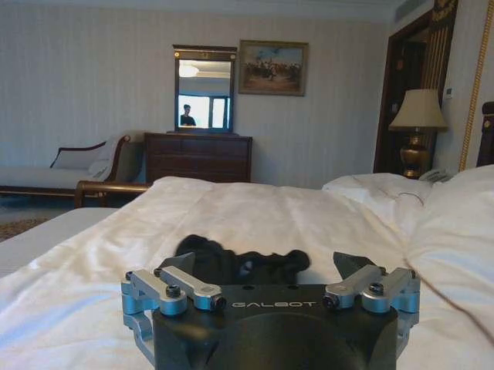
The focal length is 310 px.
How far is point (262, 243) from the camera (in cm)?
85.2
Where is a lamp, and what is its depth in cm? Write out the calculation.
Location: (419, 116)
Opposite edges: (402, 159), (436, 90)
Span in the image = √((436 − 402)² + (159 − 90)²) = 77 px
Actual span ≈ 58.7 cm
Depth = focal length × actual span ÷ span in the image = 310 × 58.7 ÷ 77 = 236.3 cm
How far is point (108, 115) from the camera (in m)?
3.684
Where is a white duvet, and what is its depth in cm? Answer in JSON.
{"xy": [60, 304], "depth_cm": 52.6}
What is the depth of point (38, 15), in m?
3.473
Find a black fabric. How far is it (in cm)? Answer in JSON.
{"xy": [218, 266], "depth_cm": 56.4}
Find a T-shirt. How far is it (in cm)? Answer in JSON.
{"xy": [186, 121], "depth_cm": 368.1}
